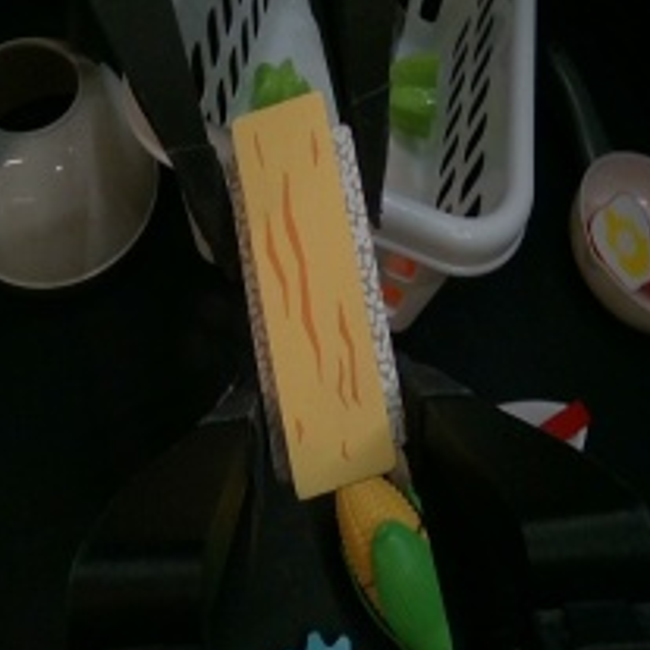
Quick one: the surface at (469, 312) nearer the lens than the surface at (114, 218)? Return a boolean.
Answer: false
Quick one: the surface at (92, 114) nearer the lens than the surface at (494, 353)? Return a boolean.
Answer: true
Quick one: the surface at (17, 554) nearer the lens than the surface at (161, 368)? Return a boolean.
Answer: true
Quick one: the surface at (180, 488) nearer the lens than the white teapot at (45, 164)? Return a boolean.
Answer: true
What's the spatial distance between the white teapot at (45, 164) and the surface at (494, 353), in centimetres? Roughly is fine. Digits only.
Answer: 25
